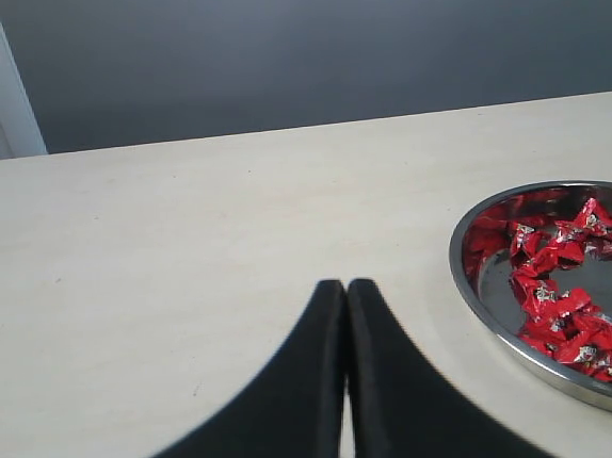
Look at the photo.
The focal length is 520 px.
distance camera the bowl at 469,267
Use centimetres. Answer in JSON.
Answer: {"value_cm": 41.6}
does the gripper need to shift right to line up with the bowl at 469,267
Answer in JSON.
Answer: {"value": true}
